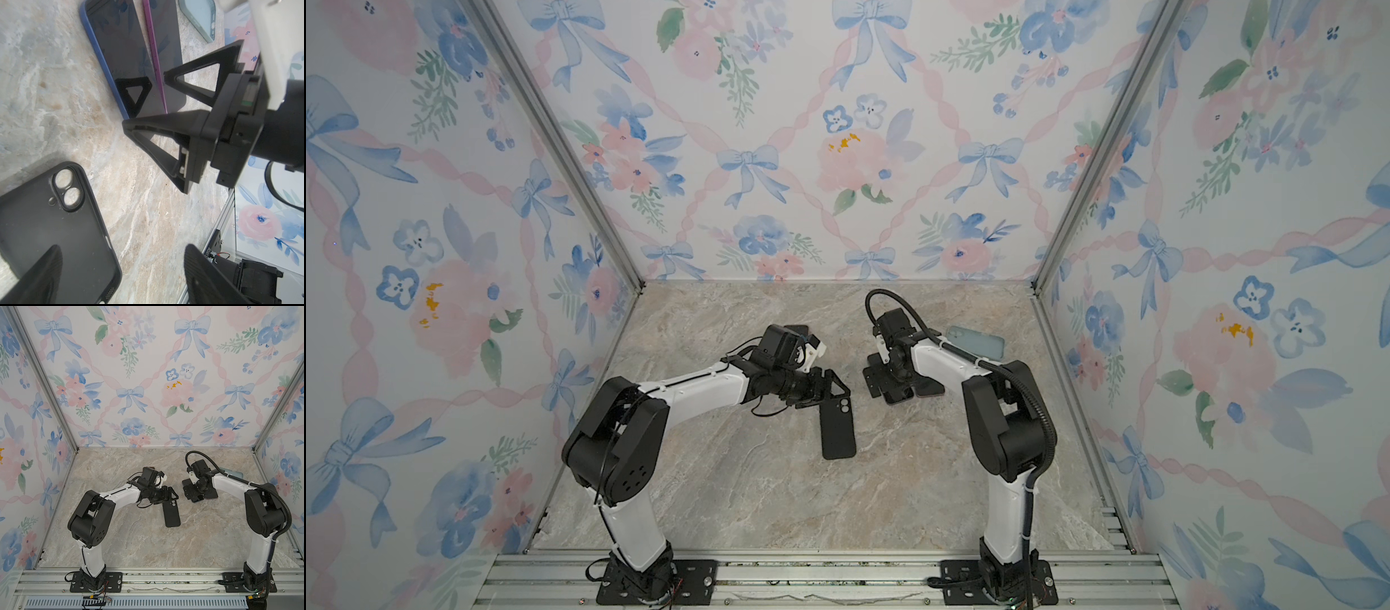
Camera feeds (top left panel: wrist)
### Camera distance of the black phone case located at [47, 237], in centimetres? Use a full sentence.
In this image, the depth of the black phone case located at [47, 237] is roughly 12.5 centimetres.

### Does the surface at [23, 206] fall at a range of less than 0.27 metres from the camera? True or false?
true

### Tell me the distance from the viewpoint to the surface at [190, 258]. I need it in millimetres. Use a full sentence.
Measured from the camera, the surface at [190, 258] is 88 millimetres away.

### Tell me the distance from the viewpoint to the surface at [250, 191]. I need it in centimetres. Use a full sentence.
Seen from the camera, the surface at [250, 191] lies at a depth of 65.7 centimetres.

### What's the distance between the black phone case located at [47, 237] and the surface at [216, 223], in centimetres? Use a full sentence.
The black phone case located at [47, 237] and the surface at [216, 223] are 50.2 centimetres apart.

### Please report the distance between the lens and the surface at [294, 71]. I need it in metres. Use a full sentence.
Looking through the camera, the surface at [294, 71] is about 0.507 metres away.

